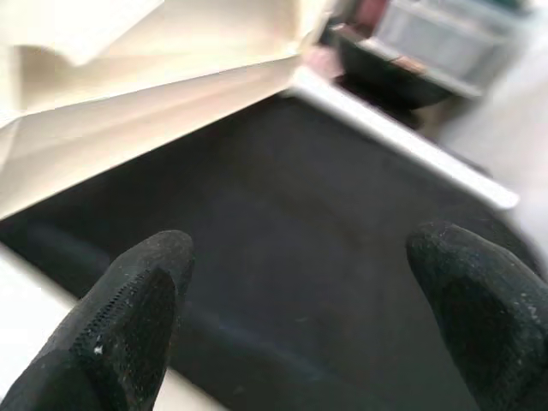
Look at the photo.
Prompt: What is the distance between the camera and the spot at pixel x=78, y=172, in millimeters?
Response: roughly 246 millimeters

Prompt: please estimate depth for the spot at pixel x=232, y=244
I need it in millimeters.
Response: roughly 304 millimeters

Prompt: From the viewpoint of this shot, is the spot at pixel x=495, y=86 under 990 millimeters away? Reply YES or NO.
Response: YES

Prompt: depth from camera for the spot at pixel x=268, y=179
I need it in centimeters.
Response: roughly 41.7 centimeters

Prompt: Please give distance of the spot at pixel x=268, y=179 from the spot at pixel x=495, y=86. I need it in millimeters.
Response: roughly 658 millimeters

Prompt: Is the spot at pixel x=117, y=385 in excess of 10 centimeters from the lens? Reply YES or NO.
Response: NO

